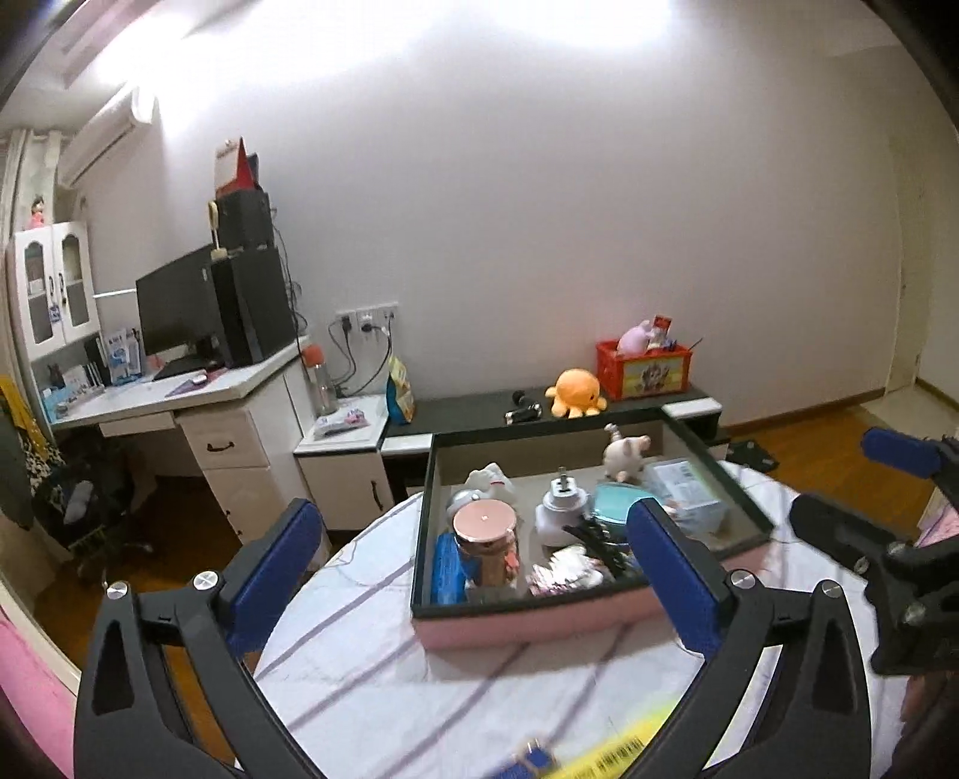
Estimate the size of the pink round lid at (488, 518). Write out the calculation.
Real span ≈ 4.4 cm
Edges: (453, 527), (515, 513)
Span in the image = √((515 − 453)² + (527 − 513)²) = 64 px
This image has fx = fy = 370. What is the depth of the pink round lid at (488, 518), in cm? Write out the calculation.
Depth = focal length × real span / span in the image = 370 × 4.4 / 64 = 25.4 cm
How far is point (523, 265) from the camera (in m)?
1.248
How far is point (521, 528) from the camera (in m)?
0.329
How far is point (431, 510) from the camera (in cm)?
31.5
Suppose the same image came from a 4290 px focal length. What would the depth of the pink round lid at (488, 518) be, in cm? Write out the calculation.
Depth = focal length × real span / span in the image = 4290 × 4.4 / 64 = 294.9 cm
